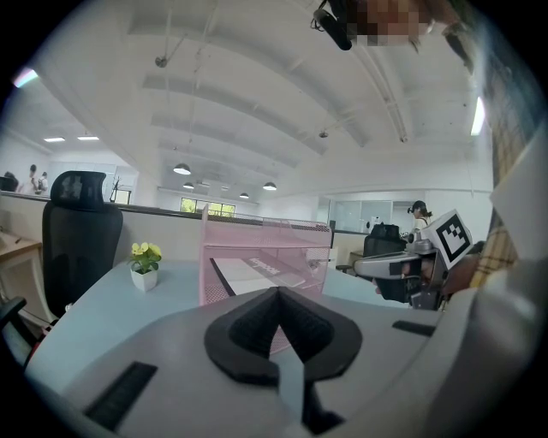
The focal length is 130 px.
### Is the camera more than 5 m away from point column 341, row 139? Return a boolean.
False

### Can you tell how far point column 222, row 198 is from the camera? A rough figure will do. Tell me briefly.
Roughly 5.5 m.

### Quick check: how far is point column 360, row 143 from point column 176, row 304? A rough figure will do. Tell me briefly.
Roughly 4.5 m.

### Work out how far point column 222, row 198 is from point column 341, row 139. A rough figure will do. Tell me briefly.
I'd say 5.1 m.

